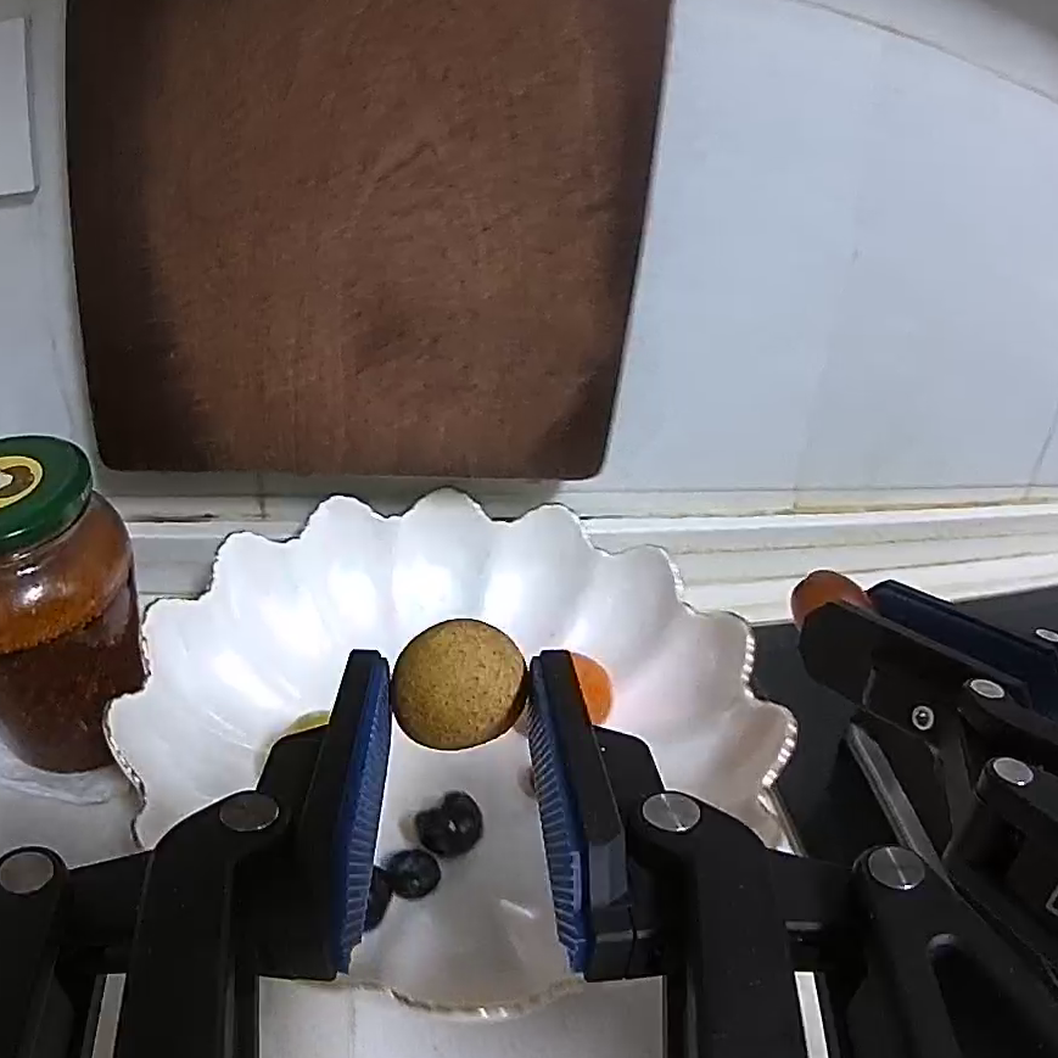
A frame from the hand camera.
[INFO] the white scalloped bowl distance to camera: 34 cm
